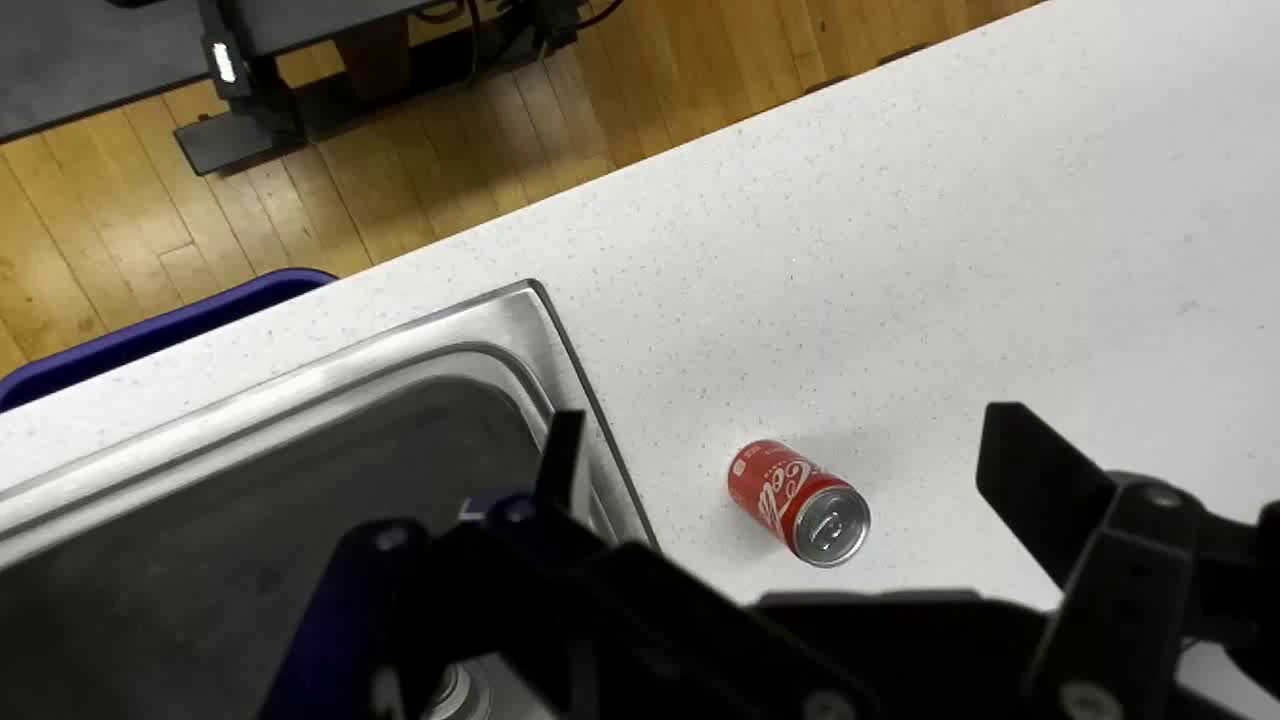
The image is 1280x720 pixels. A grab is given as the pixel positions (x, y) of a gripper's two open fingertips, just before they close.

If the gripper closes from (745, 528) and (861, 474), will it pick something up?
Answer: Yes

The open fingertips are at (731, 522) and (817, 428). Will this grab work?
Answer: No

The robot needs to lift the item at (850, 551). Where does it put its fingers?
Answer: [[773, 556], [842, 461]]

